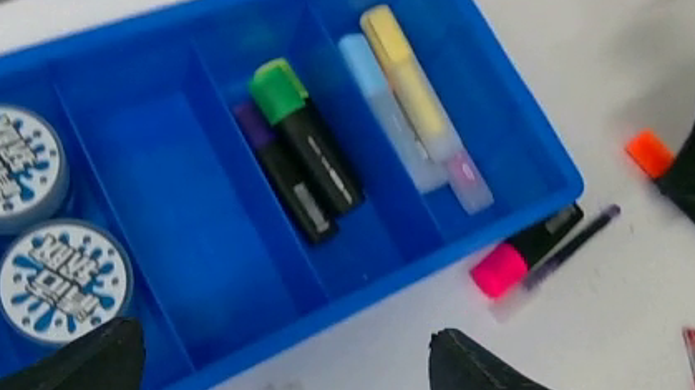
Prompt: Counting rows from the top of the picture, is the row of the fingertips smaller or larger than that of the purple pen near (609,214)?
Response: The row number is larger for the fingertips.

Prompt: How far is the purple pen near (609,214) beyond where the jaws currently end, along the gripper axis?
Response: 25.9 centimeters.

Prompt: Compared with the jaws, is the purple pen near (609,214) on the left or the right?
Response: Right, judging by the image.

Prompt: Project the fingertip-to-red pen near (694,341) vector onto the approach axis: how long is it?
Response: The red pen near (694,341): 18.0 centimeters.

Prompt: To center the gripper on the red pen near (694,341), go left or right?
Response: Right, no doubt.

